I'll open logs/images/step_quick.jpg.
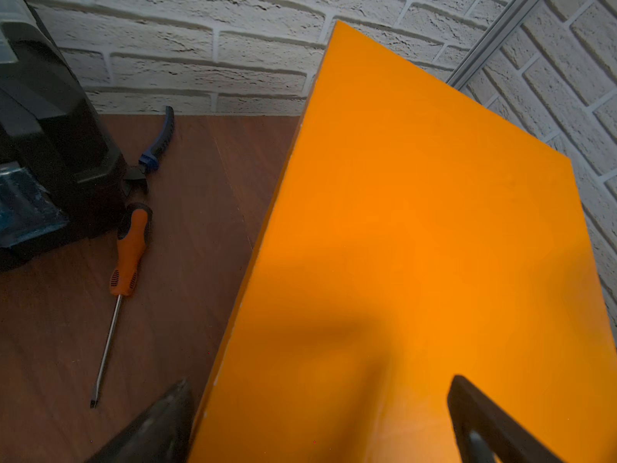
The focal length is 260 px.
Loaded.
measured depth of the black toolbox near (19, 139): 6.9 in.
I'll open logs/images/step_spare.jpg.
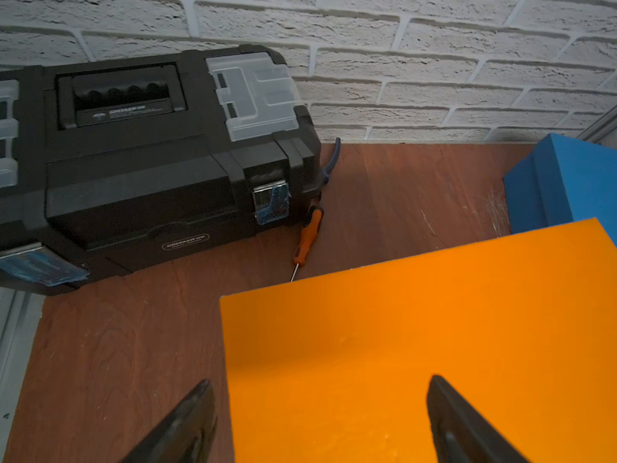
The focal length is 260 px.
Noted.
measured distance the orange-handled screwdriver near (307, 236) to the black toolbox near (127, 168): 9.6 in.
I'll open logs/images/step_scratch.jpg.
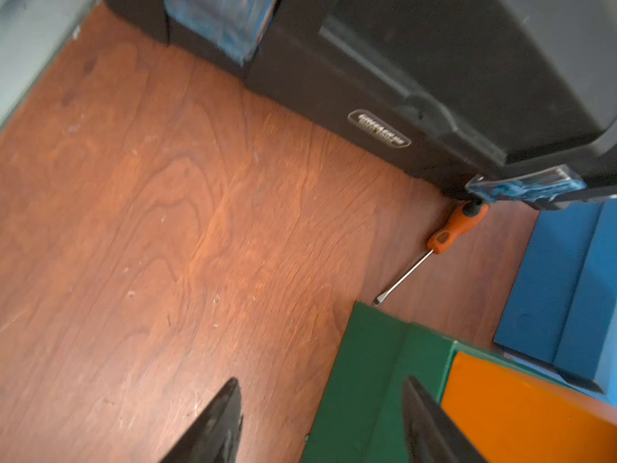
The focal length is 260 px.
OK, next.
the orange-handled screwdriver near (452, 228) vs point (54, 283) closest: Point (54, 283).
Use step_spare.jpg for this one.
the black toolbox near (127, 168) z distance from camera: 10.6 in.
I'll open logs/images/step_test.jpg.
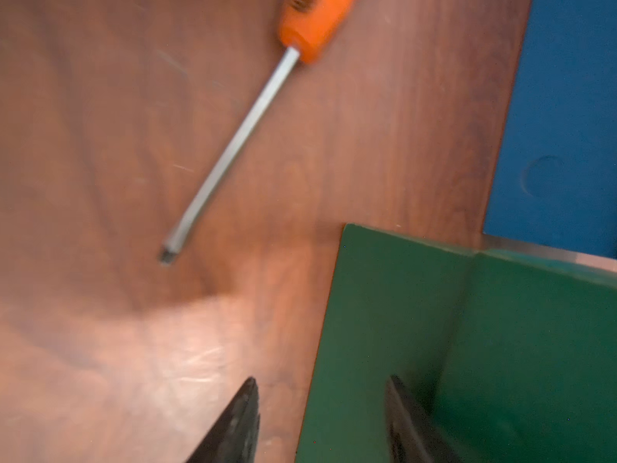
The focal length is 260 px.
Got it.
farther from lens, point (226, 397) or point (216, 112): Point (226, 397).
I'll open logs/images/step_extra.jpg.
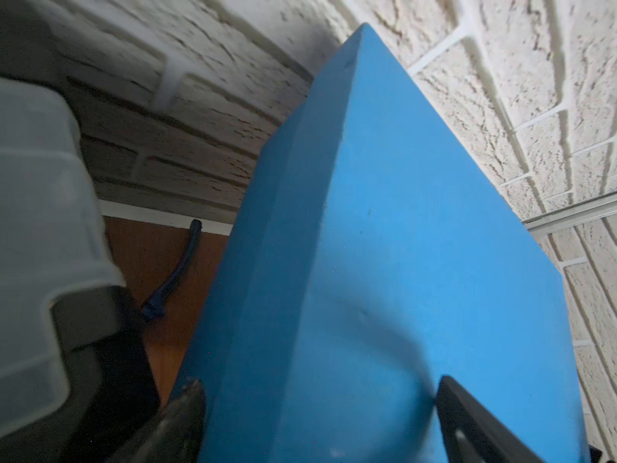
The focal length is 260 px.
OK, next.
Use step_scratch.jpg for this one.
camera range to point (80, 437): 7.4 in.
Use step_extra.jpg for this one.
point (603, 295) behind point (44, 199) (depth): 15.8 in.
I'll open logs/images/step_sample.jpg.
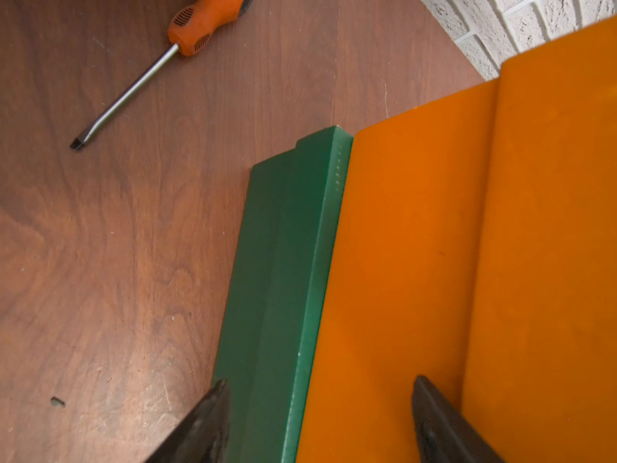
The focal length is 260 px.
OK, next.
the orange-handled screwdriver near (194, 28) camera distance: 7.6 in.
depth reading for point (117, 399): 7.5 in.
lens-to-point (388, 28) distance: 14.1 in.
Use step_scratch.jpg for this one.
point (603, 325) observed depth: 11.7 in.
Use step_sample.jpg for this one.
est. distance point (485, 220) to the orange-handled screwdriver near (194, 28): 8.7 in.
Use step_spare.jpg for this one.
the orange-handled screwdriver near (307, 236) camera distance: 16.7 in.
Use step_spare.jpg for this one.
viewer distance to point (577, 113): 22.3 in.
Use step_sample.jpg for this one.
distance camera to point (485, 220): 3.4 in.
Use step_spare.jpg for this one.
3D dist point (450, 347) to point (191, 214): 11.7 in.
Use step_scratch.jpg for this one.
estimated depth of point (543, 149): 6.4 in.
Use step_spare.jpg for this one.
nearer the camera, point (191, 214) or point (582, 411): Point (582, 411).
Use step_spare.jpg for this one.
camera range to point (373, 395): 6.0 in.
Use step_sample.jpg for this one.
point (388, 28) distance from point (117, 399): 18.9 in.
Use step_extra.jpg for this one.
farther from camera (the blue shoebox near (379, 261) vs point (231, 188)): Point (231, 188).
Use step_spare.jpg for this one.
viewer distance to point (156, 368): 14.1 in.
